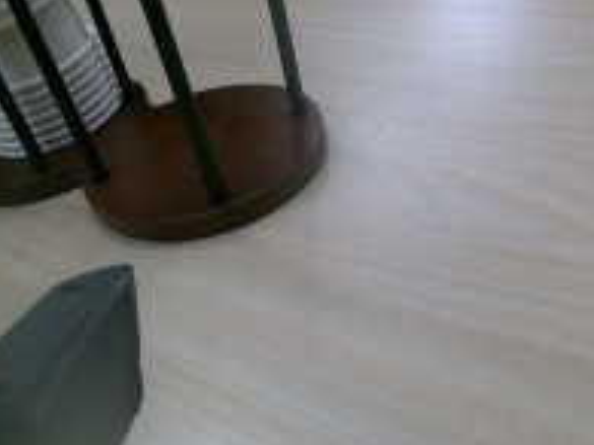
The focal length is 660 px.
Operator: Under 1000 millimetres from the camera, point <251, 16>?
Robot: yes
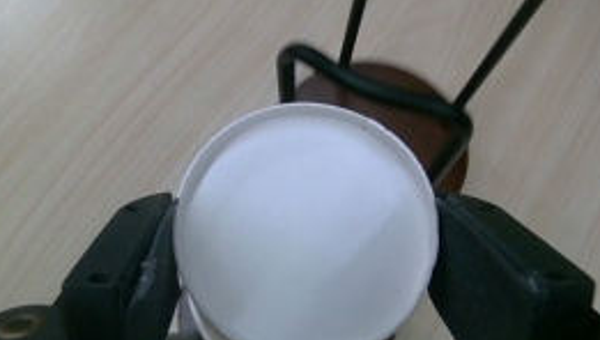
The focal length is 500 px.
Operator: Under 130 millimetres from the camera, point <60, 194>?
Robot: no
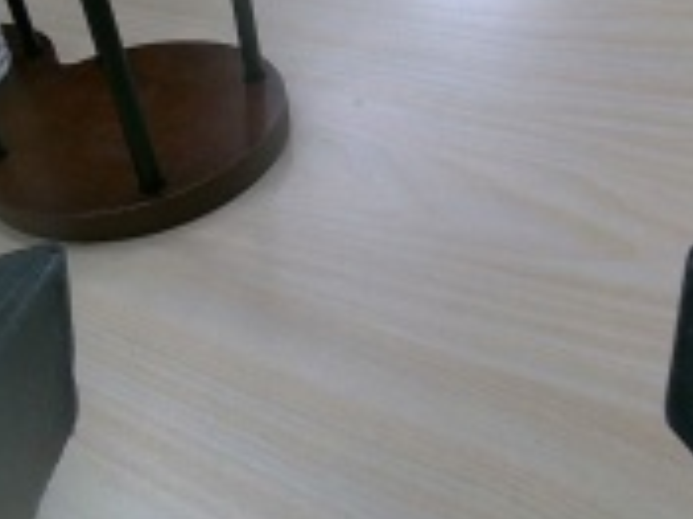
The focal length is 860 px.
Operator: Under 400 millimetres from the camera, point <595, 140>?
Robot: yes
